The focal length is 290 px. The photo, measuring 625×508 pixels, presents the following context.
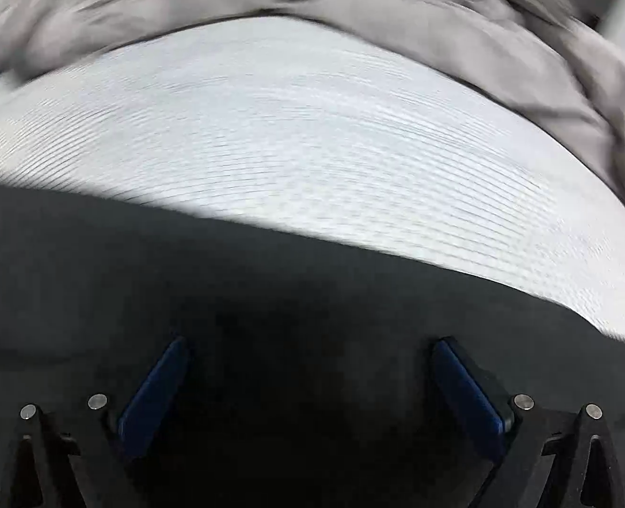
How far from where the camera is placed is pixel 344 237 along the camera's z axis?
0.145m

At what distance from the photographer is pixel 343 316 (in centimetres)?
12.2

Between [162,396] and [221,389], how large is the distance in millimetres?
28

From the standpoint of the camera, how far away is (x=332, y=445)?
9.1cm

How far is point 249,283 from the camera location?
4.89 inches

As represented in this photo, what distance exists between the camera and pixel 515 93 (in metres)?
0.296

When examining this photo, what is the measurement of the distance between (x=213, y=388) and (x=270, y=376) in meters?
0.023

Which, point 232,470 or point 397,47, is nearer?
point 232,470

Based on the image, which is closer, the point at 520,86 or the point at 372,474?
the point at 372,474

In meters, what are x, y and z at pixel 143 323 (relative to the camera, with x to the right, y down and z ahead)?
(-0.071, 0.029, 0.106)

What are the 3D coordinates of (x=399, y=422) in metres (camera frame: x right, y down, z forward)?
(0.035, 0.068, 0.100)

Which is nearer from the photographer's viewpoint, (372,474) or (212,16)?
(372,474)

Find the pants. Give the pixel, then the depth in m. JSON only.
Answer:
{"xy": [156, 272], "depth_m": 0.120}

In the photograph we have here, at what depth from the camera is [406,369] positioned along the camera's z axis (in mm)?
111

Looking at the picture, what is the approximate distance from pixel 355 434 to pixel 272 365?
42mm

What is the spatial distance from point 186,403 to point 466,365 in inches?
4.08

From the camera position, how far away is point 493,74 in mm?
295

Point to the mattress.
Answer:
(298, 130)

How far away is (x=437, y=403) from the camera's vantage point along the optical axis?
0.103 m
